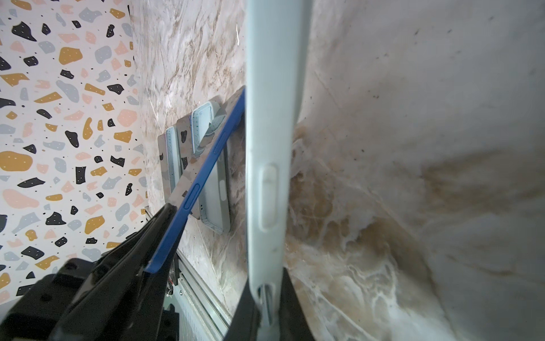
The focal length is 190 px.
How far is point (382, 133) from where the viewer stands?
98 millimetres

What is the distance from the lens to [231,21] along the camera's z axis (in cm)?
19.0

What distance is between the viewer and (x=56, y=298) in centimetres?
12.9

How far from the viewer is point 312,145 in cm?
13.1

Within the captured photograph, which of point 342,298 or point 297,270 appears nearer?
point 342,298

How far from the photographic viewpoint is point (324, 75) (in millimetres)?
119

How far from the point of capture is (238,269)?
225mm

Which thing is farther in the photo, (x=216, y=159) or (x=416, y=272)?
(x=216, y=159)

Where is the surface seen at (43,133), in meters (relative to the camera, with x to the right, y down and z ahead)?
(-0.664, -0.099, 0.563)

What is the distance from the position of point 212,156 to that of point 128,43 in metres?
0.799

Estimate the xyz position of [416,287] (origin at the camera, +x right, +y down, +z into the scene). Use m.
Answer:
(0.072, 0.054, 0.092)

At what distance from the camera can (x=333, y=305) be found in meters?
0.129

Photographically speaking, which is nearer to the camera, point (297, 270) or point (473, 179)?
point (473, 179)

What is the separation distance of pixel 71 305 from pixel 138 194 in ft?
2.346

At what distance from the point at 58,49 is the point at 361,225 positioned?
896mm

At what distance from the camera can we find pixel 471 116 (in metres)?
0.074

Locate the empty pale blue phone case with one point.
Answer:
(274, 133)

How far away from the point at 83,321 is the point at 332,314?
0.149 m
